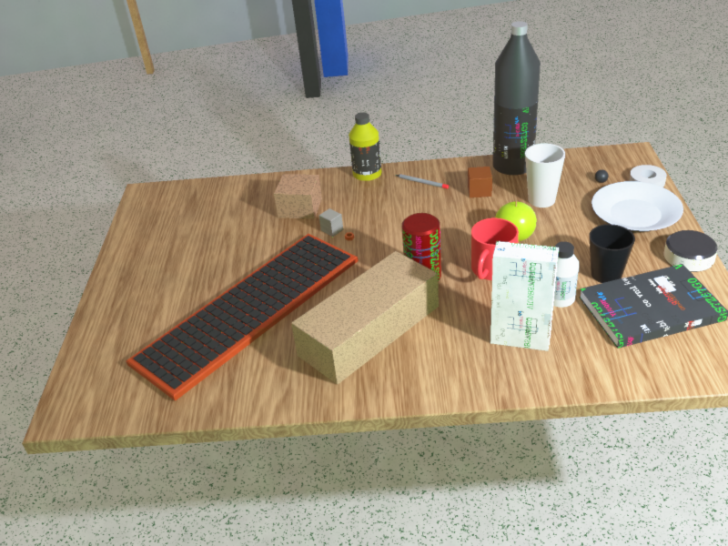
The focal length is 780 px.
<question>How far away from the viewer does the spot at pixel x=282, y=525 sit?
[A] 8.62 meters [B] 3.94 meters [C] 18.87 meters [D] 1.80 meters</question>
<answer>D</answer>
<question>How far away from the viewer does the pen @ x=423, y=181 sit?
[A] 2.52 meters [B] 1.65 meters [C] 5.89 meters [D] 3.85 meters</question>
<answer>B</answer>
<question>How far away from the viewer does the spot at pixel x=200, y=339 sit?
[A] 1.31 meters [B] 0.68 meters [C] 2.53 meters</question>
<answer>A</answer>
<question>How far away from the viewer does the cube @ x=480, y=182 sit?
[A] 3.19 meters [B] 1.57 meters</question>
<answer>B</answer>
